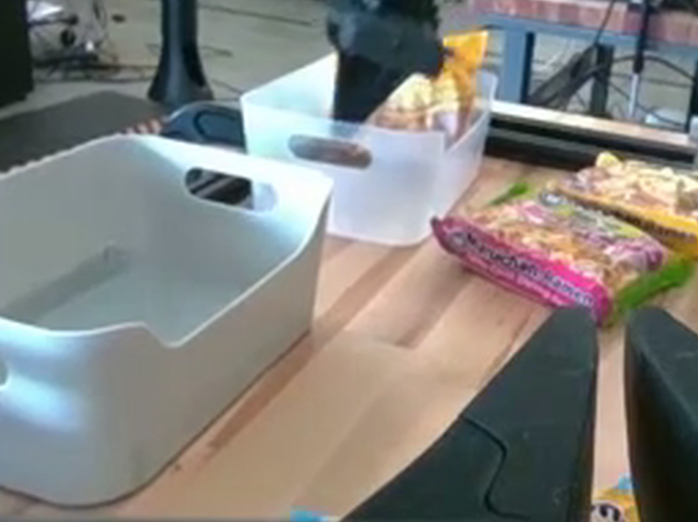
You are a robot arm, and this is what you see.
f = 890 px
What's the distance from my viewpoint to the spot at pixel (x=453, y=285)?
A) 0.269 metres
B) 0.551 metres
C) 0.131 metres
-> B) 0.551 metres
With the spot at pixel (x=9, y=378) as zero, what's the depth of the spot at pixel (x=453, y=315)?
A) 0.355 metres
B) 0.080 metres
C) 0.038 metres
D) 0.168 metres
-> D) 0.168 metres
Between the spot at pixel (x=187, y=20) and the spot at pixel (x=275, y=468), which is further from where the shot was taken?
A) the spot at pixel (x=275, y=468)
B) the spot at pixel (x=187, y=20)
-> B) the spot at pixel (x=187, y=20)
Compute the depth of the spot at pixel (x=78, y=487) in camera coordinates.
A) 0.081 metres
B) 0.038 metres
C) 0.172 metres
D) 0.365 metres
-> D) 0.365 metres
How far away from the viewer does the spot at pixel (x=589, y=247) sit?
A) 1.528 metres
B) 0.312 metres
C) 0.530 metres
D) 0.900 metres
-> C) 0.530 metres
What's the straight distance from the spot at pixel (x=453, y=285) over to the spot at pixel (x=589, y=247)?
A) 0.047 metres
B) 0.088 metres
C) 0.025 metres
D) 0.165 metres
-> B) 0.088 metres
